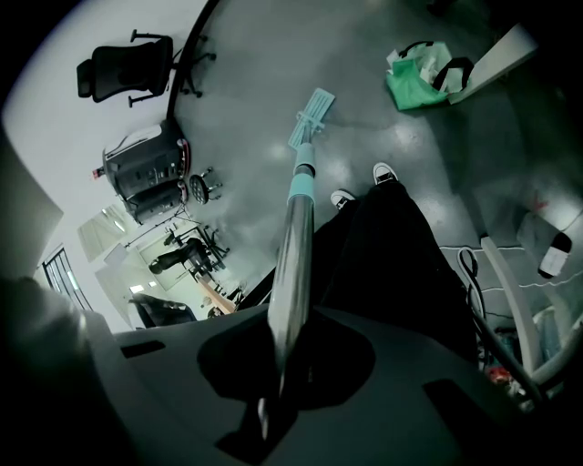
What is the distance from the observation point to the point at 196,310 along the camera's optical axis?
5.313 metres

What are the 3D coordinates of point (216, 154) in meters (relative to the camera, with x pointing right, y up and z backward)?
(-0.751, 0.788, -1.158)

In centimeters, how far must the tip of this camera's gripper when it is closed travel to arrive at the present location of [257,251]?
162.8

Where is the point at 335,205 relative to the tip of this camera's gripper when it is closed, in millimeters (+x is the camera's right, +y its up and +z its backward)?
(270, 222, -688)

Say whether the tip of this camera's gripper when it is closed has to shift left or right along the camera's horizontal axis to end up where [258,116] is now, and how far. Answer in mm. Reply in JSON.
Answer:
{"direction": "left", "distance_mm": 219}

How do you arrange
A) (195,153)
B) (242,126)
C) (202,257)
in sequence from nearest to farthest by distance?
(242,126) → (195,153) → (202,257)

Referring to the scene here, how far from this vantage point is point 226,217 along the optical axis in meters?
1.662

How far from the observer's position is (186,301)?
5271 mm

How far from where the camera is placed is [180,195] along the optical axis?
2.038m

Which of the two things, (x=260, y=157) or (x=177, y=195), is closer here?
(x=260, y=157)

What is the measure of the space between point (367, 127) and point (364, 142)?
0.071m

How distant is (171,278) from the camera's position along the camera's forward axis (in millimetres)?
5415

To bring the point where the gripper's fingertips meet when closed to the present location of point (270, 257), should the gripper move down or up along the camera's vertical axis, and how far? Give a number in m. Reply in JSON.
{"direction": "down", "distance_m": 0.222}

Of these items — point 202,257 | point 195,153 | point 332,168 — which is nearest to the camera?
point 332,168

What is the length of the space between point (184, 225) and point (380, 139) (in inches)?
144.80

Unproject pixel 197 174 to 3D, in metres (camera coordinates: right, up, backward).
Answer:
(-1.278, 0.798, -1.559)

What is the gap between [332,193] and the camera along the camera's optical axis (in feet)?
2.539

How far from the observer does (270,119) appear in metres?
0.724

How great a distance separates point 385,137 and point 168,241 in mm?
8682

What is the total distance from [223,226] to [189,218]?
1.455 metres

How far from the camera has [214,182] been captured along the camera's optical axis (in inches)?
55.89

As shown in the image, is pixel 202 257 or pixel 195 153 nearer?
pixel 195 153

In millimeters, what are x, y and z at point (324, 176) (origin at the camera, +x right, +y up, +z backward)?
(191, 332, -752)

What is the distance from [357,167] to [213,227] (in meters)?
2.228

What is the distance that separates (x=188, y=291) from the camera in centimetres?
556.7

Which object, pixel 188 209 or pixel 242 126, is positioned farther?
pixel 188 209

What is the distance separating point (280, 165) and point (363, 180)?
0.537m
